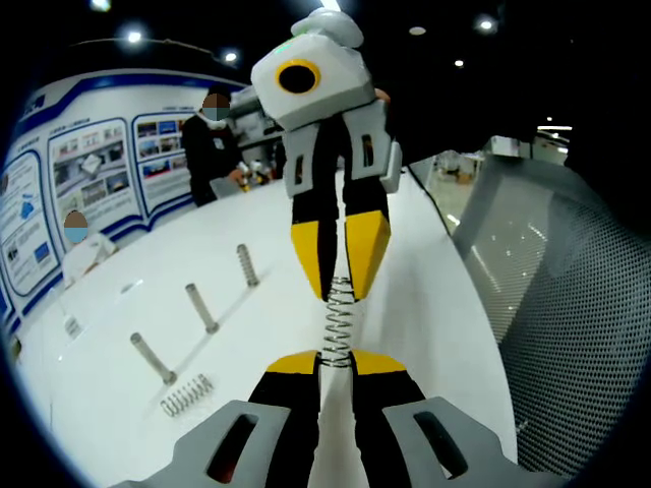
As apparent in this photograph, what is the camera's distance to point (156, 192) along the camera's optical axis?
65.44 inches

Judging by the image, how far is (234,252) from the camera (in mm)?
390

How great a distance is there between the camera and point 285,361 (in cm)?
8.9

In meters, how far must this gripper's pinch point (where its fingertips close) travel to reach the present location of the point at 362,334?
0.071

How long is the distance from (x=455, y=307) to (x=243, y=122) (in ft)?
10.496

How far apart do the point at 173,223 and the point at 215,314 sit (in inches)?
34.86

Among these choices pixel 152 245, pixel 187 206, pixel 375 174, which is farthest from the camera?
pixel 187 206

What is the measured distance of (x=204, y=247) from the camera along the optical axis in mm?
443

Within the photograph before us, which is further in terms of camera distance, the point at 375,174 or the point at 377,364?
the point at 375,174

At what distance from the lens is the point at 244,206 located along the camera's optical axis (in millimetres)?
819

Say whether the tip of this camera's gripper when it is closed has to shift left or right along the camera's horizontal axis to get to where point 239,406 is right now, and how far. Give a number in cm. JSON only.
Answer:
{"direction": "left", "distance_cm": 3.3}

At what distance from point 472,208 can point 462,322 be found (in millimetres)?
222

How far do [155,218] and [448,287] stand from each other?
2.479 meters

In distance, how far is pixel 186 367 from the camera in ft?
0.494

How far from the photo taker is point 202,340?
0.186 m

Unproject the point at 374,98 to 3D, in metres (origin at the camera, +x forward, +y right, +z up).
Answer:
(0.120, 0.031, 0.105)

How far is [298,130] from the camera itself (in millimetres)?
147

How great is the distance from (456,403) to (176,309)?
33.0 centimetres

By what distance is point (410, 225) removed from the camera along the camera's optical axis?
402mm

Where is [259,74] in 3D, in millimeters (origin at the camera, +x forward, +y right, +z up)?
(93, -42, 106)

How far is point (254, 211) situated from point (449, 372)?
2.294 feet

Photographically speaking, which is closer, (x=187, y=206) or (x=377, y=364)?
(x=377, y=364)

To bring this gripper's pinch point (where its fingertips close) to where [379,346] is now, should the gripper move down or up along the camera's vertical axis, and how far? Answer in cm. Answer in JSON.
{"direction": "down", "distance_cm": 2.3}

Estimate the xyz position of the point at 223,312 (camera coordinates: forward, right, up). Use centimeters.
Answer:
(22.8, -12.7, -7.5)

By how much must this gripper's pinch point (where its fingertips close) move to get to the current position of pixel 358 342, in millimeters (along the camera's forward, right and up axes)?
(57, 21, -21)

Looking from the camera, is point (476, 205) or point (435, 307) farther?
point (476, 205)

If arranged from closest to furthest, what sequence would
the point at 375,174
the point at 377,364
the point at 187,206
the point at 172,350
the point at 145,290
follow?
the point at 377,364 < the point at 375,174 < the point at 172,350 < the point at 145,290 < the point at 187,206
